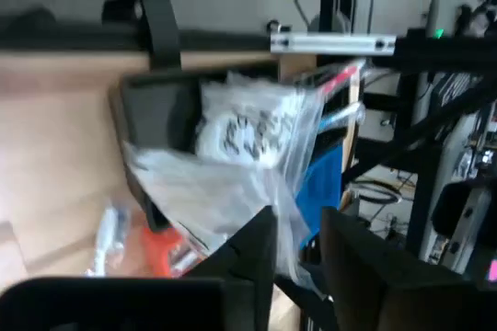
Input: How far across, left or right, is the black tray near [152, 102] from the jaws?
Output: From here, 10.7 centimeters left.
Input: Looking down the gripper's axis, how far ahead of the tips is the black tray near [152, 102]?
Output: 15.1 centimeters along the approach axis.
